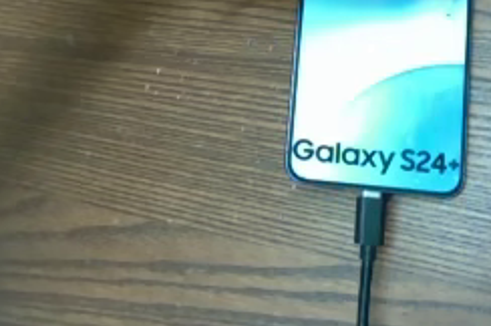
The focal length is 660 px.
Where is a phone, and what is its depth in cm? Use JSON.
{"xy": [381, 41], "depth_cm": 29.9}
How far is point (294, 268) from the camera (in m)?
0.30
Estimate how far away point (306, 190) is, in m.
0.31
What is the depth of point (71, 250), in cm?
36.2
